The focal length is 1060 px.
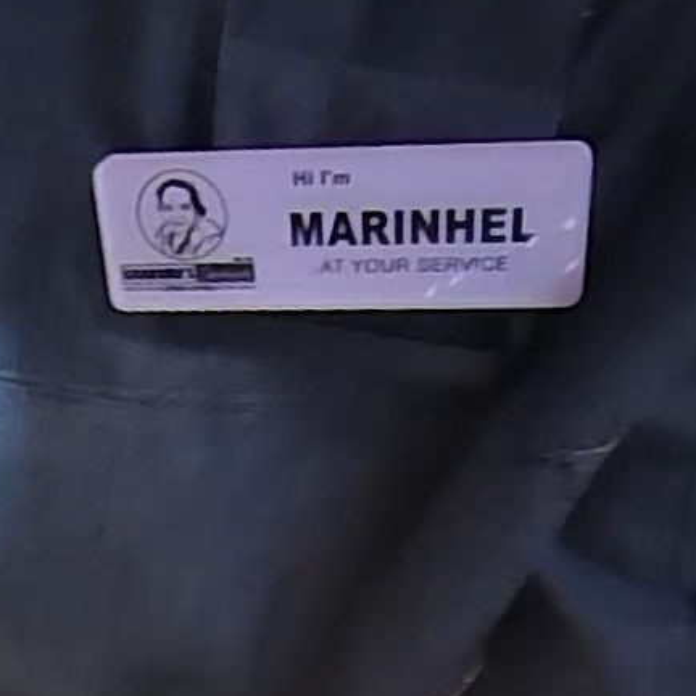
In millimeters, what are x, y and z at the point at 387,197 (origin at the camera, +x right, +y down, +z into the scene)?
(6, -23, 166)

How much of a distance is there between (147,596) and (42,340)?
0.170 feet

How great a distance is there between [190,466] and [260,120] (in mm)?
61

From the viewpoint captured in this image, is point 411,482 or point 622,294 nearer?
point 622,294

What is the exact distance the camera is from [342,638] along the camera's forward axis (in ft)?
0.64

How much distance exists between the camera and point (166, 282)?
17.4 centimetres

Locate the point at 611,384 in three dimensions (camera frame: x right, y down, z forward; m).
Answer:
(0.039, 0.006, 0.161)

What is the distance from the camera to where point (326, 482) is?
0.19 meters

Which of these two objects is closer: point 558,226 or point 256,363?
point 558,226

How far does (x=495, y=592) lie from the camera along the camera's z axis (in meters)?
0.18

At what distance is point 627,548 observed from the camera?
0.17 m

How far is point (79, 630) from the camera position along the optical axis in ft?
0.65

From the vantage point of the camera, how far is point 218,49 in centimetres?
16.6

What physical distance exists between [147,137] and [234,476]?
60 millimetres

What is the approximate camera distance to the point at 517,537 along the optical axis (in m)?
0.17

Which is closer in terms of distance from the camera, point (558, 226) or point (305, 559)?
point (558, 226)

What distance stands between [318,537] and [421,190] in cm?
6.8

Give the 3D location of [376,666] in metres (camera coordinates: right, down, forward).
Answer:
(0.005, 0.058, 0.192)

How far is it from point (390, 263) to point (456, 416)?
0.098 ft

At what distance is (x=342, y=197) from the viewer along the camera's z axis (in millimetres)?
166
